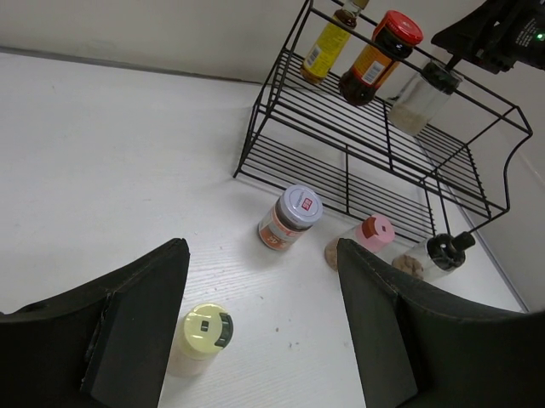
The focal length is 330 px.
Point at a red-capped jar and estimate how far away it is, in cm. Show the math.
Pixel: (398, 34)
Edge pixels: (364, 48), (392, 71)
Size in the image = √((392 − 364)² + (71 − 48)²) = 36 px
True size ≈ 5.4 cm
Distance = focal length × true size / size in the image = 330 × 5.4 / 36 = 49.5 cm
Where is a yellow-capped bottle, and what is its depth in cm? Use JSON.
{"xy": [324, 53], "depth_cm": 49.8}
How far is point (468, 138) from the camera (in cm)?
85.5
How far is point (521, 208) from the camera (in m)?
0.763
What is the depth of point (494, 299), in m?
0.674
